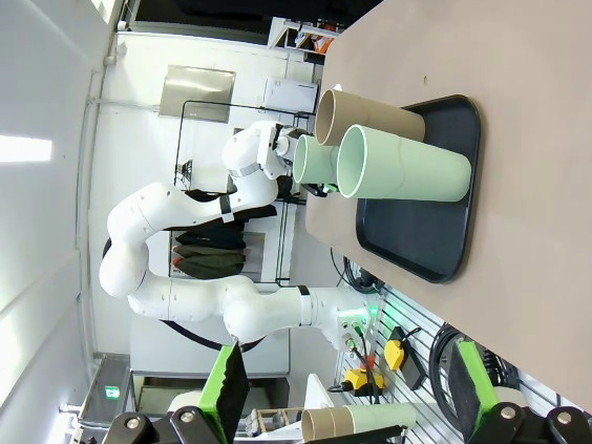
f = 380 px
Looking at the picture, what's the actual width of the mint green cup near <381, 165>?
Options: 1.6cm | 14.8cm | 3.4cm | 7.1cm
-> 7.1cm
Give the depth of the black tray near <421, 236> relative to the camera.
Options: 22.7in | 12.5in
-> 22.7in
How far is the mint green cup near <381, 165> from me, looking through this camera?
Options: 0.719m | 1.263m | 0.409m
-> 0.409m
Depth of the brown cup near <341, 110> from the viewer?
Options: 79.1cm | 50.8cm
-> 50.8cm
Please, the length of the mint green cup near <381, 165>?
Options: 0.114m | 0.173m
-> 0.173m
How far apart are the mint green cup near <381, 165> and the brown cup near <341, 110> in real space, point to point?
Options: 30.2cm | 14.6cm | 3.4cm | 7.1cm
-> 14.6cm
